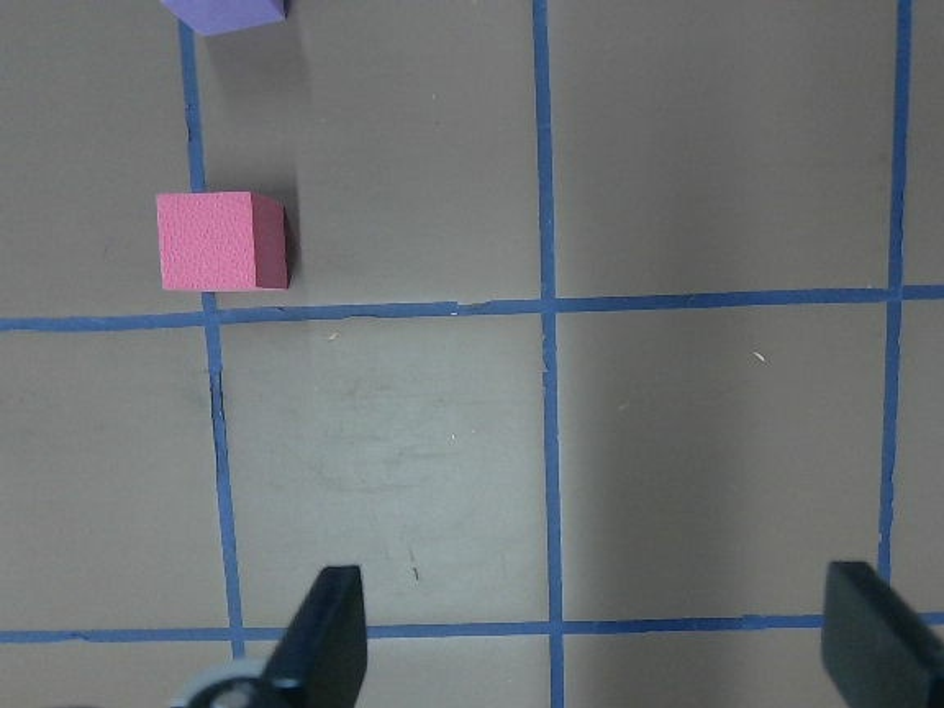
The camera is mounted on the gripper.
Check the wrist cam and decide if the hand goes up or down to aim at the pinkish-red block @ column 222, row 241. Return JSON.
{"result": "up"}
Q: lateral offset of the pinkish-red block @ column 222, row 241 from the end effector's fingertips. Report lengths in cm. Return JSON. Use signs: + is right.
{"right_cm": -21.4}
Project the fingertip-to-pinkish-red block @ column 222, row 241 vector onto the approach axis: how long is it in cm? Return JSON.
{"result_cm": 33.0}
